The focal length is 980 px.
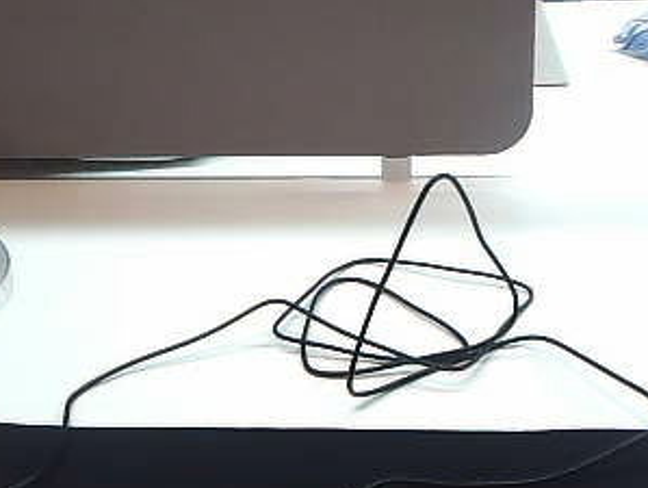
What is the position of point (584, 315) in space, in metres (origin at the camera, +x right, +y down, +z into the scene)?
(0.142, 0.039, 0.539)

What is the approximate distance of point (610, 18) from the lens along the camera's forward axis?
126.4 cm

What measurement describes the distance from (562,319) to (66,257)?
32.1 centimetres

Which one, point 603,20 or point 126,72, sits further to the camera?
point 603,20

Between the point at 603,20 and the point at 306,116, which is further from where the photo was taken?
the point at 603,20

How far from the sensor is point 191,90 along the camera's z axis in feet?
2.439

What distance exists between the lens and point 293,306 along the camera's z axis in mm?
549

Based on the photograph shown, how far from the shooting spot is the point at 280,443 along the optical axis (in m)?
0.439

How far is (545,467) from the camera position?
41.3 cm

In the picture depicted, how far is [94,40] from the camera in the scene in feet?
2.423

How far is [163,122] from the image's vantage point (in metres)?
0.758

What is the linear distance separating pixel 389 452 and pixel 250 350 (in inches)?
4.83

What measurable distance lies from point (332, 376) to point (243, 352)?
0.055m

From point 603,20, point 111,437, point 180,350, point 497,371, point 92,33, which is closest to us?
point 111,437

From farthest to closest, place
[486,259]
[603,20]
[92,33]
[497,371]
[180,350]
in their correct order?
[603,20]
[92,33]
[486,259]
[180,350]
[497,371]

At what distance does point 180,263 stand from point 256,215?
8.7cm

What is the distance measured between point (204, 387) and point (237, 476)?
0.268 ft

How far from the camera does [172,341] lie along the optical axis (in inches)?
21.14

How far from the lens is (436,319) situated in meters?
0.544

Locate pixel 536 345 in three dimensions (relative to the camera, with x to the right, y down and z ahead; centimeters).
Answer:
(11.0, 5.2, 51.2)

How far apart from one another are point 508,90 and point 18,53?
37.2 centimetres

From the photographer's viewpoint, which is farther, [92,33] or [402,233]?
[92,33]

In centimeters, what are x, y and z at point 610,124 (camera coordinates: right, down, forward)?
(24.9, -10.4, 85.2)
